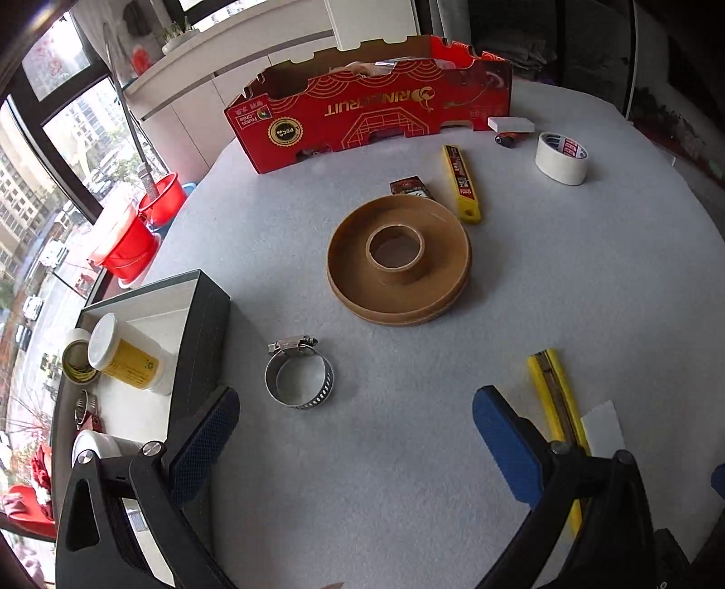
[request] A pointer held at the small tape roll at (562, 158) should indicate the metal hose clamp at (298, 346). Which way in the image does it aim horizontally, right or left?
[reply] left
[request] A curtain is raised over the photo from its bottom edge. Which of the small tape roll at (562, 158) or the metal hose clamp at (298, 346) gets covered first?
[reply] the metal hose clamp
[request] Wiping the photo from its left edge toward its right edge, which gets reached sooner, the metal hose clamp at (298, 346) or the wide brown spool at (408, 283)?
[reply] the metal hose clamp
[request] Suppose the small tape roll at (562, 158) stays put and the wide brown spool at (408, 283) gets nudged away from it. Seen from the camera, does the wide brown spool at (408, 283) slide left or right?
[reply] left
